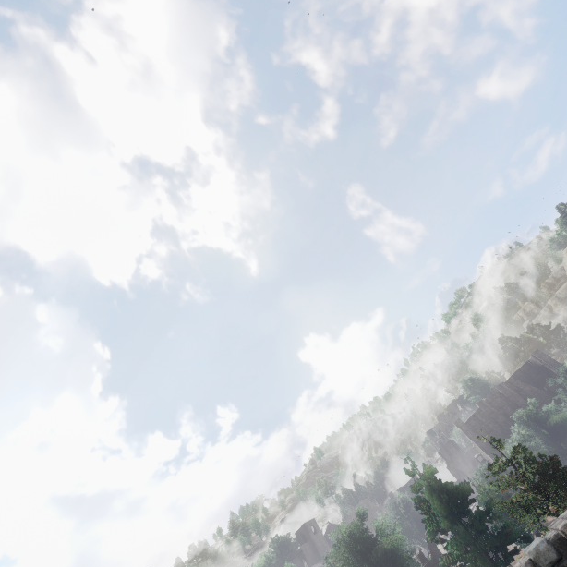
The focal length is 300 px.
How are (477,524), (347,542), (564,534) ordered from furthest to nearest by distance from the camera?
(347,542) → (477,524) → (564,534)

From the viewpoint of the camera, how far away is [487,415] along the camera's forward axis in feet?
161

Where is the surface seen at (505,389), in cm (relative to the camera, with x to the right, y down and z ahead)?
(3675, 1759, 4945)

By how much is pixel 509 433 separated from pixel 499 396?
550 centimetres

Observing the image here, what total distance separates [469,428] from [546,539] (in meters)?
50.3

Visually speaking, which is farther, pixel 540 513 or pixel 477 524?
pixel 477 524

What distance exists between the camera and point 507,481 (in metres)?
14.0

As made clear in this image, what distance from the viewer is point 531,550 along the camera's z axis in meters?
8.01

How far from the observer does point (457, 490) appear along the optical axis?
825 inches

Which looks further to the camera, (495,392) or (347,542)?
(495,392)

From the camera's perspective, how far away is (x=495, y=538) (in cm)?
1912

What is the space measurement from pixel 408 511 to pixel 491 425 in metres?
24.1

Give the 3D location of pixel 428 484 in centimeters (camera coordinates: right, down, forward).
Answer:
(1083, 1503, 2219)

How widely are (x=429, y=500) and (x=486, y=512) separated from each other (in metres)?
3.56

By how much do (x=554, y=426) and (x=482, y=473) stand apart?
433 inches

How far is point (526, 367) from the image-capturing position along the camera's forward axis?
188ft

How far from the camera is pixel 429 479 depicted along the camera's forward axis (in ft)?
72.9

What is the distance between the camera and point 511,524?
738 inches

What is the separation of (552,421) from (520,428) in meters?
3.82

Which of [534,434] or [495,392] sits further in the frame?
[495,392]

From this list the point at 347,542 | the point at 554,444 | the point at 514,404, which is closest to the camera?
the point at 347,542

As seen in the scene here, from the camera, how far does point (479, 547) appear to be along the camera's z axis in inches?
761

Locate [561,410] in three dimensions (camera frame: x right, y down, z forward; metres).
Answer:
(35.61, 16.32, 38.31)
